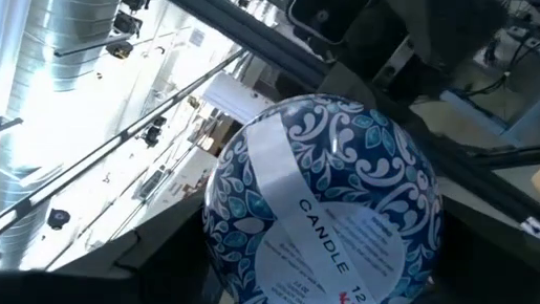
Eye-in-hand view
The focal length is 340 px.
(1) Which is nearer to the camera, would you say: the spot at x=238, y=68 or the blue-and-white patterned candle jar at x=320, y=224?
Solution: The blue-and-white patterned candle jar at x=320, y=224 is closer to the camera.
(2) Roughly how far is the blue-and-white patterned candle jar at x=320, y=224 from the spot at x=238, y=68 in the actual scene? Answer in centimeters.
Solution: roughly 528.6 centimeters
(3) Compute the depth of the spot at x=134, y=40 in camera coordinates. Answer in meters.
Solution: Depth: 3.387 meters.
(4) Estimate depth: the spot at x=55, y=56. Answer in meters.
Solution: The camera is 2.267 meters from the spot at x=55, y=56.
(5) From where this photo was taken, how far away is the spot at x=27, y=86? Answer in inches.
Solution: I'd estimate 89.1 inches.
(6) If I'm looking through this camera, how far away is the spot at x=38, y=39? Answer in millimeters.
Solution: About 2174 millimeters.
